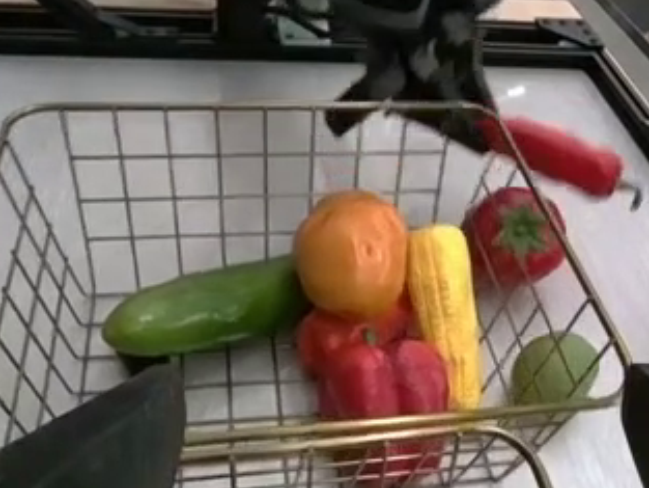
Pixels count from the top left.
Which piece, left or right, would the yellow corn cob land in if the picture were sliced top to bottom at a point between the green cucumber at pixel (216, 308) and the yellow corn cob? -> Right.
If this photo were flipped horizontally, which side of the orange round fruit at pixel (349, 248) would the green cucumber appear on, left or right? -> Right.
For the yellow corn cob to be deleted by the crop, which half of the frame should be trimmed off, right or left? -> Right.
